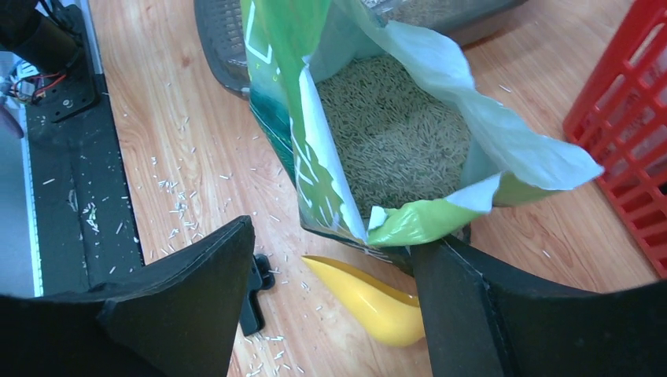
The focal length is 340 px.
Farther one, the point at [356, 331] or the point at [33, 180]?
The point at [33, 180]
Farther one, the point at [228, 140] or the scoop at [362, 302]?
The point at [228, 140]
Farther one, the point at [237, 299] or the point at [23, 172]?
The point at [23, 172]
